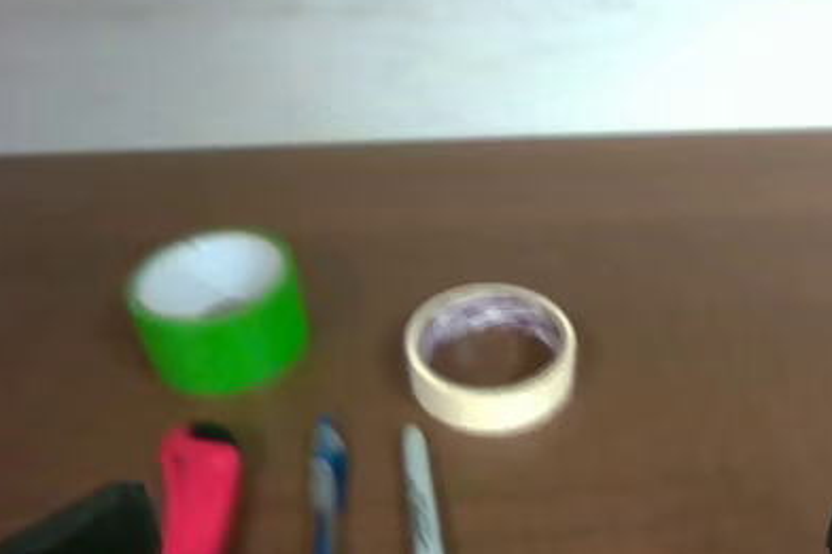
find the forward offset of the green tape roll near (x=215, y=296) from the fingertips along the approach axis
Report lengths in centimeters. A rough figure will do. Digits only.
28

Is the white tape roll near (x=474, y=308) to the gripper's left or to its right?
left

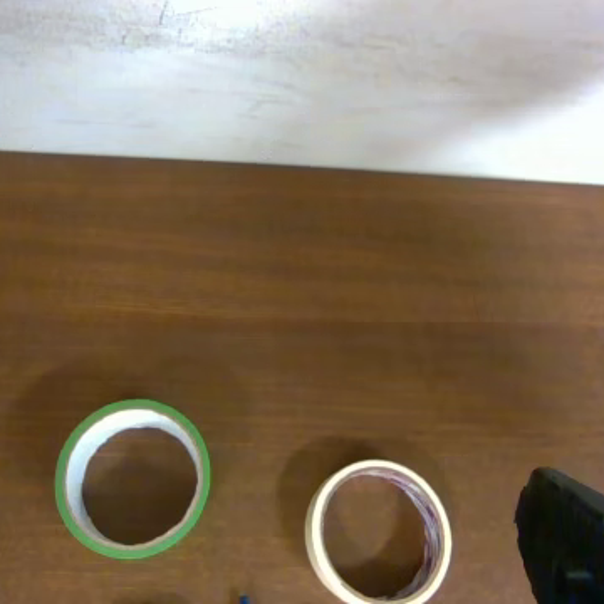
find the forward offset of the white tape roll near (x=374, y=468) from the fingertips along the approach axis
Report lengths in centimeters. A rough figure will do. Digits only.
21

Is the white tape roll near (x=374, y=468) to the gripper's left or to its right?
right

